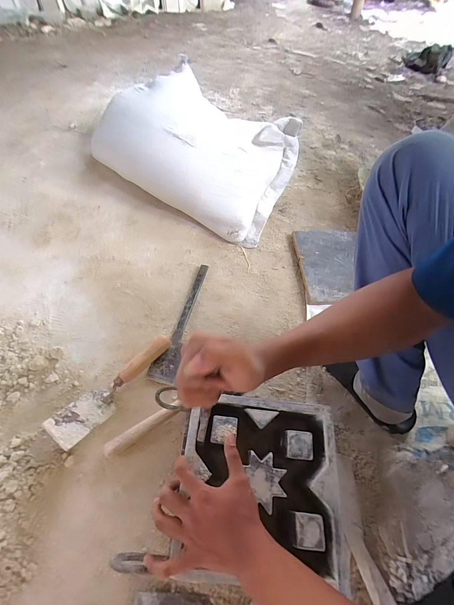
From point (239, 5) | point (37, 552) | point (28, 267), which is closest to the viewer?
point (37, 552)

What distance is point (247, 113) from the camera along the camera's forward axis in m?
1.24

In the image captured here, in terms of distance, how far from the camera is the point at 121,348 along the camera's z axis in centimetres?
63.5

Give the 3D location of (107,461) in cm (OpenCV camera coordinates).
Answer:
(-22.2, 29.5, 51.9)

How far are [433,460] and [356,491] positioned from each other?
0.18 metres

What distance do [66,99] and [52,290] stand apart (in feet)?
3.18

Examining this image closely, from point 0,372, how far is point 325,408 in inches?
25.21

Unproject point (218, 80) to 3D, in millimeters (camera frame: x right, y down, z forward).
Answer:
(-41, -1016, 1280)

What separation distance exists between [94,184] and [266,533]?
1001mm

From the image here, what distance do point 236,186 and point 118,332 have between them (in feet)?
1.78

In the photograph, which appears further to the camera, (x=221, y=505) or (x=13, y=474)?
(x=13, y=474)

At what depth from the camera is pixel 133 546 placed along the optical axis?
459mm

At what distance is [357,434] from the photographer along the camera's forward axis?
0.57 meters

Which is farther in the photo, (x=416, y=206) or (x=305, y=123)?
(x=305, y=123)

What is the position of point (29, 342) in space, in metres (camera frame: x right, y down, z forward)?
(-0.444, 0.091, 0.628)

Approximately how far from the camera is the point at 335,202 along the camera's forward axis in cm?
96.1

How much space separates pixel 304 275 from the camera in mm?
755

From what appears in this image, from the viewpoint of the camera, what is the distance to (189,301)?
2.253 ft

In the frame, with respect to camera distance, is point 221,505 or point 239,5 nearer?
point 221,505

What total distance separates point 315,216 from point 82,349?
2.529ft

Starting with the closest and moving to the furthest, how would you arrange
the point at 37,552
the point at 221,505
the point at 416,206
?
the point at 221,505 < the point at 416,206 < the point at 37,552

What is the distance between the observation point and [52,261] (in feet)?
2.46

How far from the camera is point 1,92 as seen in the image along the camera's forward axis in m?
1.36
